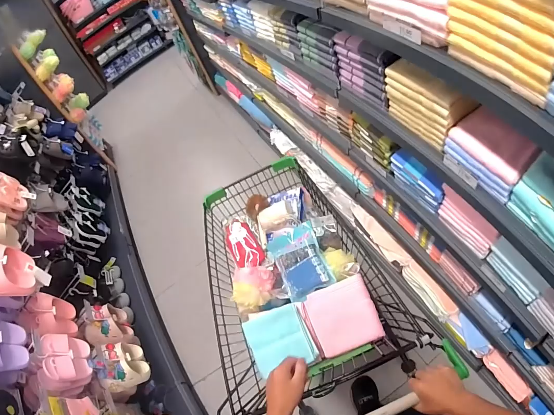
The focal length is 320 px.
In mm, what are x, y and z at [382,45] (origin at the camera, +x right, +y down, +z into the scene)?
(216, -364, 616)

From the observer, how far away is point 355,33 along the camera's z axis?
69.0 centimetres

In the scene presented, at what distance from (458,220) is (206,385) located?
149.5 centimetres

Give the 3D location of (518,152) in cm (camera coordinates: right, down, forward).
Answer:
(49.7, -12.9, 52.8)

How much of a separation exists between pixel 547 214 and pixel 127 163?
2.942 m

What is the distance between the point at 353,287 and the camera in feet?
2.706

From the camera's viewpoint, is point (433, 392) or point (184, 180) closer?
point (433, 392)

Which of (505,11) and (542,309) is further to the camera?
(542,309)

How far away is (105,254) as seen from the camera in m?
1.971

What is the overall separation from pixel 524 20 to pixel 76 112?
2.855 metres

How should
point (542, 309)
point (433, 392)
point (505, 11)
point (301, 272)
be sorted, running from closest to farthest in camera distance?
point (505, 11)
point (433, 392)
point (542, 309)
point (301, 272)

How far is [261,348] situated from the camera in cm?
84.8

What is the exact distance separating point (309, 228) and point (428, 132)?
46.3 cm

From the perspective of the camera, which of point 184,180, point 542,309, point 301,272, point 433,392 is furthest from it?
point 184,180

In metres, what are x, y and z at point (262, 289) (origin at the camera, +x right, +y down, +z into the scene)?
(-0.045, 0.231, 0.894)

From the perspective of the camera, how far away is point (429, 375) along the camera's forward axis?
47.2 centimetres

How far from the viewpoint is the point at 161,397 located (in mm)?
1405

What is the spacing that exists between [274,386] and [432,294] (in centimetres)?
91.3

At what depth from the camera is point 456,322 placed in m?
1.088

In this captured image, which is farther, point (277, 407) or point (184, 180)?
point (184, 180)

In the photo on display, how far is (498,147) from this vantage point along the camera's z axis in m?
0.560

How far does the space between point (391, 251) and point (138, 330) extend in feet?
4.822

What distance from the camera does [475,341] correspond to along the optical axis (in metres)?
1.016
